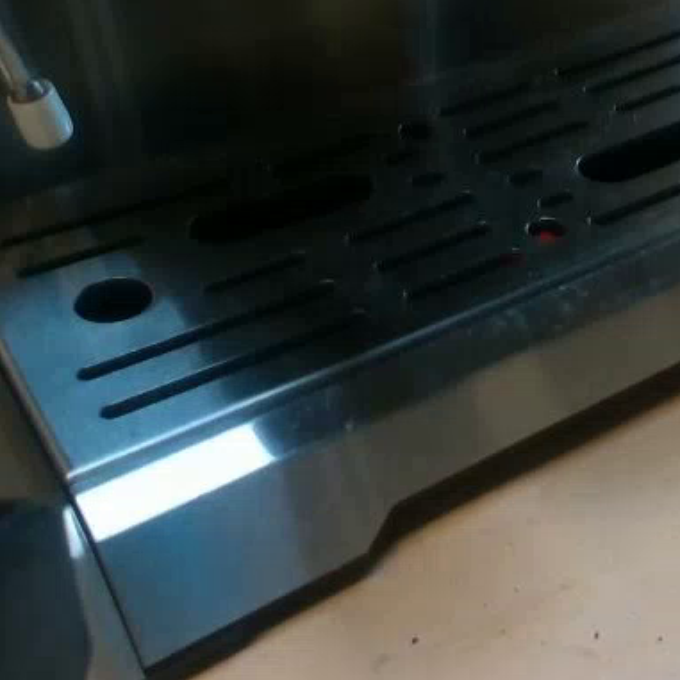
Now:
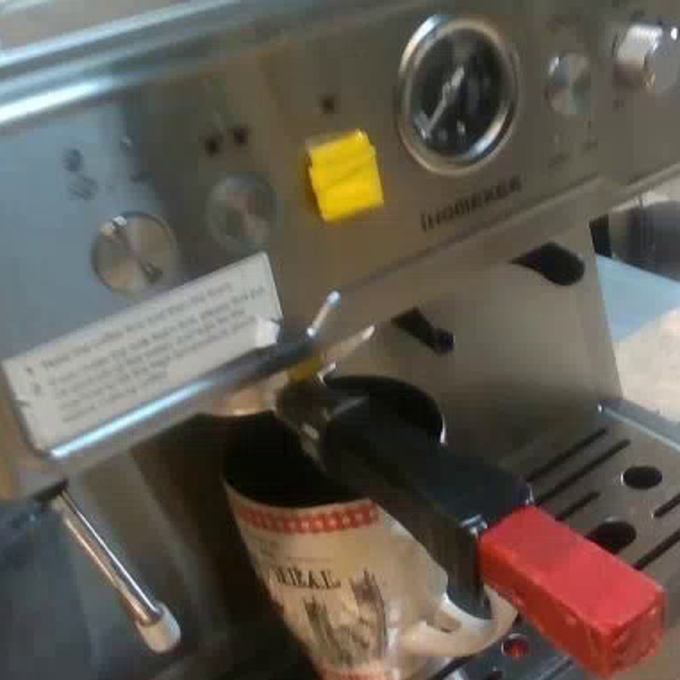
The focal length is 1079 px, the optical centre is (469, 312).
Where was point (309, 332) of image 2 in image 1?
out of view
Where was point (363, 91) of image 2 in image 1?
out of view
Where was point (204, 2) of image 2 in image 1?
out of view
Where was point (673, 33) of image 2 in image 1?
out of view
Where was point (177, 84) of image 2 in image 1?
out of view
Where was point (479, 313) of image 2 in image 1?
out of view
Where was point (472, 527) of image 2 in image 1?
out of view
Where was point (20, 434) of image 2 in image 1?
out of view
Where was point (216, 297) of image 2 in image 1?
out of view
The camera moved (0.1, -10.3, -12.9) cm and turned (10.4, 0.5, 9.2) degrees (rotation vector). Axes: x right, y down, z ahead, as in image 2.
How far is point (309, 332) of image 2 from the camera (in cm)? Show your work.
Match in image 1: out of view, so can't triangulate
Depth ≈ 30.1 cm
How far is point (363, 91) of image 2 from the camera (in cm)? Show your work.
Match in image 1: out of view, so can't triangulate
Depth ≈ 28.9 cm
